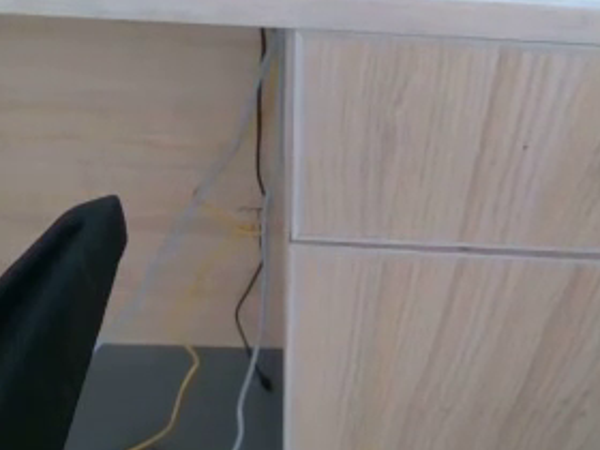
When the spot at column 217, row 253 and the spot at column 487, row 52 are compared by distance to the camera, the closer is the spot at column 487, row 52.
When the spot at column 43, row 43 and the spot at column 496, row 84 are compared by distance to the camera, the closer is the spot at column 496, row 84.
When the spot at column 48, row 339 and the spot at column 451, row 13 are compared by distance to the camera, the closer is the spot at column 48, row 339.
